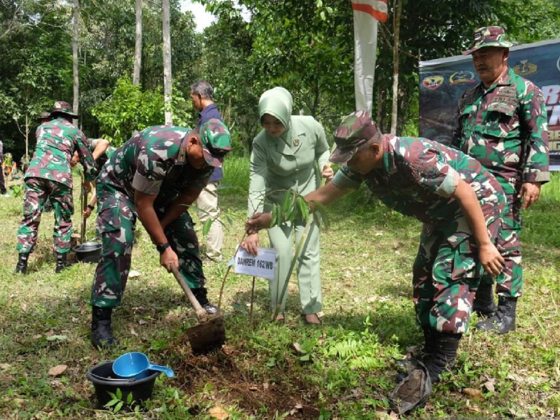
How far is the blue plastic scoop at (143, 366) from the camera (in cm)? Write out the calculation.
Endpoints: (112, 369), (171, 368)
Real size ~ 32.3 cm
Size in pixels = sqrt((171 - 112)**2 + (369 - 368)**2) = 59 px
Focal length ~ 490 px
Depth = focal length * real size / size in pixels = 490 * 32.3 / 59 = 268.3 cm
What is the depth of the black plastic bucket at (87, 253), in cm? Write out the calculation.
Endpoints: (74, 250), (101, 250)
Real size ~ 30.6 cm
Size in pixels = 101 - 74 = 27 px
Depth = focal length * real size / size in pixels = 490 * 30.6 / 27 = 555.3 cm
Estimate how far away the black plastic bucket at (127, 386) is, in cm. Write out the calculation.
Endpoints: (88, 380), (159, 372)
Real size ~ 37.2 cm
Size in pixels = sqrt((159 - 88)**2 + (380 - 372)**2) = 71 px
Depth = focal length * real size / size in pixels = 490 * 37.2 / 71 = 256.7 cm
